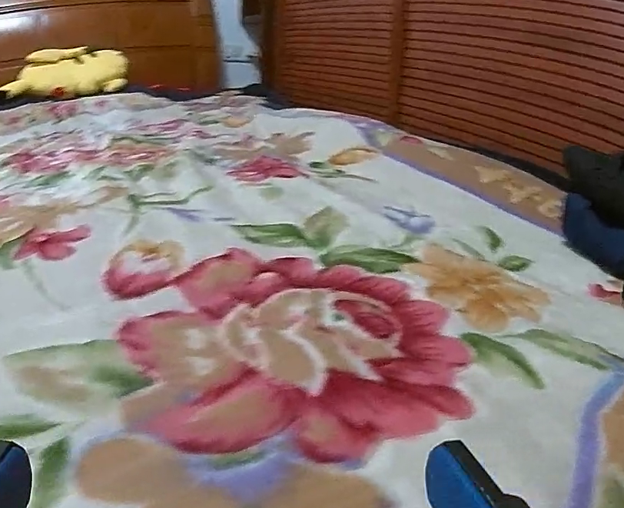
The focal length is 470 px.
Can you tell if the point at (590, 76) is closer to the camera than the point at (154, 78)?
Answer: yes
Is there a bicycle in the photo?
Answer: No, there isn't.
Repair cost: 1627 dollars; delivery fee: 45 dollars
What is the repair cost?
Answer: 1627 dollars
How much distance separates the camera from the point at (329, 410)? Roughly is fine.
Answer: 306 mm
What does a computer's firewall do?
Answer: It monitors network traffic and blocks connections that aren't allowed.
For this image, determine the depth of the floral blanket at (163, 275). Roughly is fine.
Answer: 457 mm
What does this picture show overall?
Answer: It shows a bed covered with a floral blanket, with a yellow plush toy at the far end and slatted brown wood along the right side.
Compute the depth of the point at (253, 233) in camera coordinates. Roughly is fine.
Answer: 581 mm
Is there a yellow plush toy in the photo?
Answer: Yes, there is.
